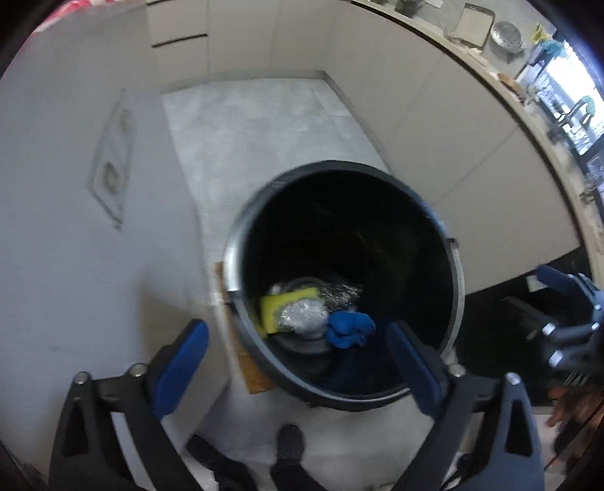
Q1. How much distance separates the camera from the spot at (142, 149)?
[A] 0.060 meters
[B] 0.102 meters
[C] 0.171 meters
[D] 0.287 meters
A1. D

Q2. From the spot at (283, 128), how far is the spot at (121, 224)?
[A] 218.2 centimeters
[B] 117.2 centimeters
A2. B

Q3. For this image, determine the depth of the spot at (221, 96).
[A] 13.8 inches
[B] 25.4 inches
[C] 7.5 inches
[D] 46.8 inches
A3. D

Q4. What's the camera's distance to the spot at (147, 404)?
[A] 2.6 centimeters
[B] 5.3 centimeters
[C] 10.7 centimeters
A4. B

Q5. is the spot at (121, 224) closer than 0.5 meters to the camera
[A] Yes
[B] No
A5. A

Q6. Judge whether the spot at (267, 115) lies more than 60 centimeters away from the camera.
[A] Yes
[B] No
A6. A

